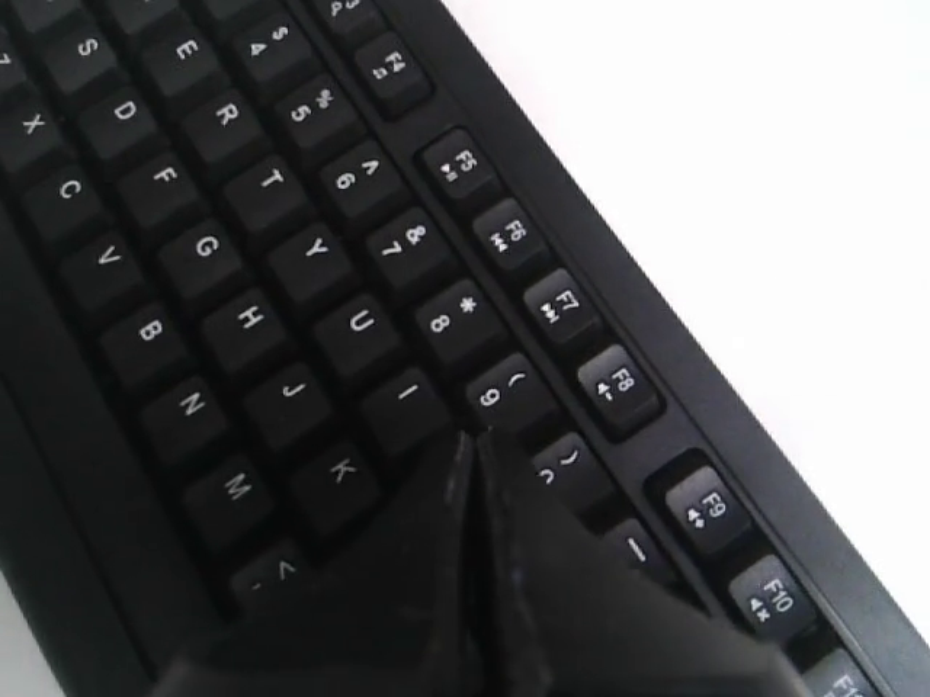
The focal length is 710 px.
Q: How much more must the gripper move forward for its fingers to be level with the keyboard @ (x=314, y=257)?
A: 50 mm
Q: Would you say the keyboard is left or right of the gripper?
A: left
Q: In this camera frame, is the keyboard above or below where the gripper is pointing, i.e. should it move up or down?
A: up
